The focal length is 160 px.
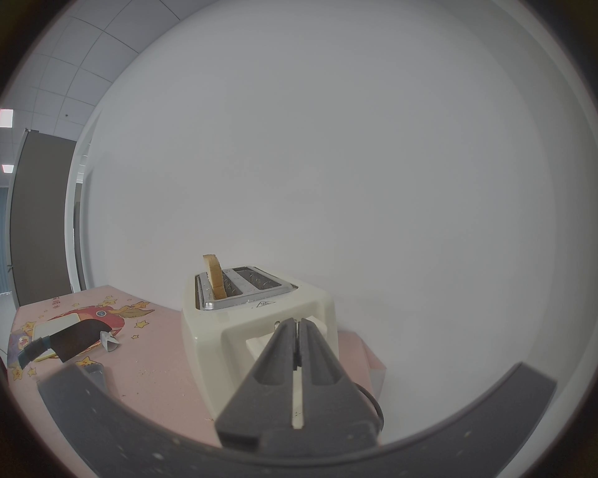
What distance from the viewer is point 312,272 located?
0.326m

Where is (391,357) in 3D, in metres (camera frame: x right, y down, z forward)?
(0.230, 0.293, 0.304)

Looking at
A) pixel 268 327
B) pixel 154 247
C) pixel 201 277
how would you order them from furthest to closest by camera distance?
pixel 154 247 > pixel 201 277 > pixel 268 327

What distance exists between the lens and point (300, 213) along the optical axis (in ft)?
1.065

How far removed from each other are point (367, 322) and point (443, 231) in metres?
0.262

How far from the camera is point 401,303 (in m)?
0.298

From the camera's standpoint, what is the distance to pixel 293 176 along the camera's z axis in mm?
323

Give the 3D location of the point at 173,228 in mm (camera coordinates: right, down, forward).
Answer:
(-353, -28, 386)

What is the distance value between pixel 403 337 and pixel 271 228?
1.302 feet

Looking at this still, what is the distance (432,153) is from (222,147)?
497 mm

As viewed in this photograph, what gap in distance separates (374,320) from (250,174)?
42.7 cm

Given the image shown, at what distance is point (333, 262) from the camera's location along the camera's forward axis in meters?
0.319

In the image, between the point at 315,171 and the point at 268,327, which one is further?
the point at 315,171

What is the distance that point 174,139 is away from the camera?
1.249ft

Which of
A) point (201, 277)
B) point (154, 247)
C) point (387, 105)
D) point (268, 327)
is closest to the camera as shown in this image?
point (268, 327)

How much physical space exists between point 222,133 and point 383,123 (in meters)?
0.392

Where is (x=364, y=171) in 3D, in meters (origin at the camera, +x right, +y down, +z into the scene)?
(0.134, -0.138, 0.301)

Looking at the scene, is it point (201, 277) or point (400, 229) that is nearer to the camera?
point (201, 277)

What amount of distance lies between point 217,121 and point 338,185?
0.369 meters

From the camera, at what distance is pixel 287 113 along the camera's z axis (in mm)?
318

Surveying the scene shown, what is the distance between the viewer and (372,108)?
28.6 centimetres

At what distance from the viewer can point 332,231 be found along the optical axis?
31.6 centimetres

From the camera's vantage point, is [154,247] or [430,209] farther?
[154,247]
